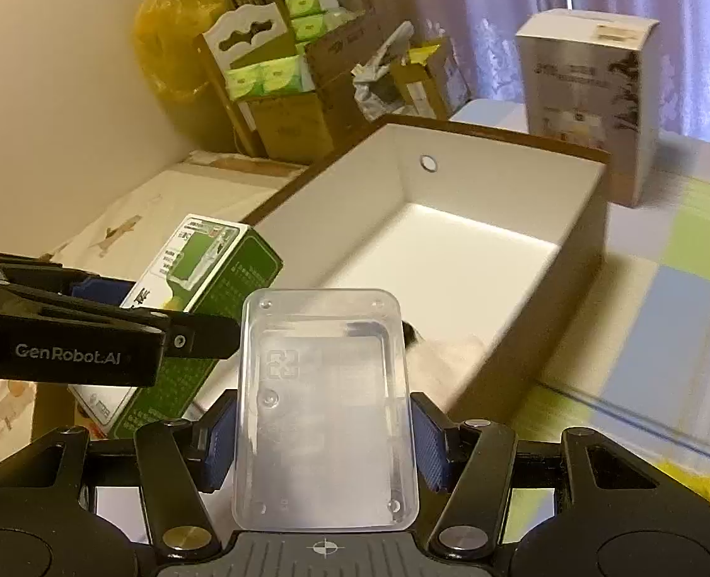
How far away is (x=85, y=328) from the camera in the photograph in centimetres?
11.8

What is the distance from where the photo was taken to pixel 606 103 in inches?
15.33

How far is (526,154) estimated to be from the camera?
392 mm

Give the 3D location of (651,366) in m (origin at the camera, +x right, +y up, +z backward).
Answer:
(0.237, -0.061, -0.318)

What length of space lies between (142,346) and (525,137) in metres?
0.36

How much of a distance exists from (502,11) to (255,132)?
93.7 centimetres

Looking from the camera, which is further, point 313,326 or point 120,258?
point 120,258

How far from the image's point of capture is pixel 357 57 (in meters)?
1.22

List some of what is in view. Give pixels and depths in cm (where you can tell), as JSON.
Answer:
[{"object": "clear case", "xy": [325, 408]}, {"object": "bin", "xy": [571, 225], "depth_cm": 28.1}]

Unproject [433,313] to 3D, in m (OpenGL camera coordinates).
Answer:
(0.070, -0.022, -0.419)

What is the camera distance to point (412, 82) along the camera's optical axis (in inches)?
42.56

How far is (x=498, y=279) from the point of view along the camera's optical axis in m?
0.43

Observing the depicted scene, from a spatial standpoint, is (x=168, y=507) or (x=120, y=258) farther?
(x=120, y=258)

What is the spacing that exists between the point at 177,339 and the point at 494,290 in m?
0.32

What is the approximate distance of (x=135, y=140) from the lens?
1.50 m

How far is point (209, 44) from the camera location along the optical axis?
125.1 cm

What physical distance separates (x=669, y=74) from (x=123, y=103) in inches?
70.94

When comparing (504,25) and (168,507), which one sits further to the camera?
(504,25)
